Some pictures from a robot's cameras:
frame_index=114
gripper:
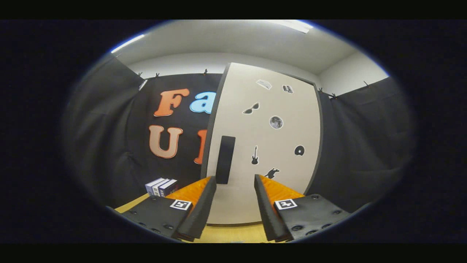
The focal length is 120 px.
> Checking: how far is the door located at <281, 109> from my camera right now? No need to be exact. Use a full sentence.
The depth of the door located at <281, 109> is 0.37 m.
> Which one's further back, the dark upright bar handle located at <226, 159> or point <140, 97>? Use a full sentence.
Of the dark upright bar handle located at <226, 159> and point <140, 97>, the one with the larger depth is point <140, 97>.
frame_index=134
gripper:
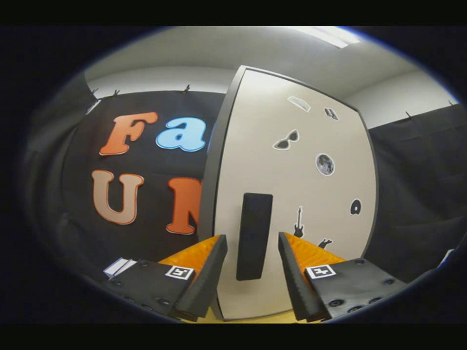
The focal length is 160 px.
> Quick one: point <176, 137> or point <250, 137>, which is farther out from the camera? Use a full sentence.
Seen from the camera, of point <250, 137> and point <176, 137> the further one is point <176, 137>.
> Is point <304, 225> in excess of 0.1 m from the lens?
yes
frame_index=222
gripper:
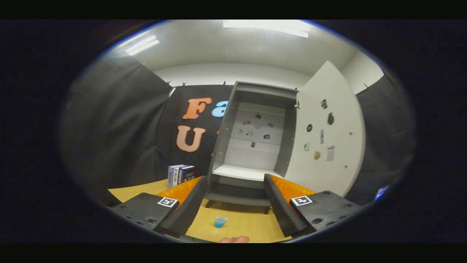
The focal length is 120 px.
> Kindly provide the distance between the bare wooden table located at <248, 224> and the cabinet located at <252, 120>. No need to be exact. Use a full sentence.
Between the bare wooden table located at <248, 224> and the cabinet located at <252, 120>, the distance is 0.78 m.
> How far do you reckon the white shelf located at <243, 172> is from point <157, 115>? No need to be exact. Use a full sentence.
The distance from the white shelf located at <243, 172> to point <157, 115> is 1.32 m.
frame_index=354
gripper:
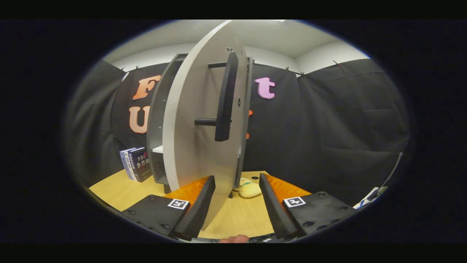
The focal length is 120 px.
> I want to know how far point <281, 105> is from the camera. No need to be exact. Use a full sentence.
The depth at point <281, 105> is 1.13 m.
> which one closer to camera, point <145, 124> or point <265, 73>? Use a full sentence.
Between point <265, 73> and point <145, 124>, the nearer to the camera turns out to be point <145, 124>.
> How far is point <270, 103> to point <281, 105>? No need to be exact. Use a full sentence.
The 3D distance between point <270, 103> and point <281, 105> comes to 0.13 m.
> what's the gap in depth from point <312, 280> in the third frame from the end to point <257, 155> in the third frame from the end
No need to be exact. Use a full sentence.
How much farther point <257, 155> in the third frame from the end is than point <312, 280> in the third frame from the end from the camera: 0.19 m.
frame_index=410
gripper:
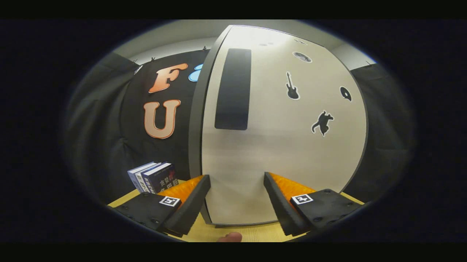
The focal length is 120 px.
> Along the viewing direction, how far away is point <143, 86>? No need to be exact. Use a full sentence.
In camera coordinates, point <143, 86> has a depth of 0.75 m.
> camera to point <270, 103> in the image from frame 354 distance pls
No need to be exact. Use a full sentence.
Point <270, 103> in the image from frame 354 lies at roughly 1.11 m from the camera.
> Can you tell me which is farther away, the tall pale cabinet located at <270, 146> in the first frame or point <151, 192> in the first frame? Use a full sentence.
Comparing the tall pale cabinet located at <270, 146> in the first frame with point <151, 192> in the first frame, the object at greater depth is point <151, 192> in the first frame.
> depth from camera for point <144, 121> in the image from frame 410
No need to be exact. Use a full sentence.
Seen from the camera, point <144, 121> in the image from frame 410 lies at a depth of 0.72 m.
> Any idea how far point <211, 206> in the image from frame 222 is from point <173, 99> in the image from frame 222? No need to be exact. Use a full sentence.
Measured point to point, point <211, 206> in the image from frame 222 and point <173, 99> in the image from frame 222 are 1.51 m apart.
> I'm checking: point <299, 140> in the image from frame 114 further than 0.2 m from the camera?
yes
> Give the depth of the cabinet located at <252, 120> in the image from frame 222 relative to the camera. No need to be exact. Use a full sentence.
Seen from the camera, the cabinet located at <252, 120> in the image from frame 222 lies at a depth of 0.87 m.
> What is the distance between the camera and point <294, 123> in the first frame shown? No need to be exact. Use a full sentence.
The distance between the lens and point <294, 123> in the first frame shown is 0.37 m.
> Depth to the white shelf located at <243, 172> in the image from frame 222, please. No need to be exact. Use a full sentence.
The white shelf located at <243, 172> in the image from frame 222 has a depth from the camera of 0.65 m.
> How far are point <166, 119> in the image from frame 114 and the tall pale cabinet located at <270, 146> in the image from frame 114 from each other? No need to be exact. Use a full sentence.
The actual distance between point <166, 119> in the image from frame 114 and the tall pale cabinet located at <270, 146> in the image from frame 114 is close to 0.93 m.
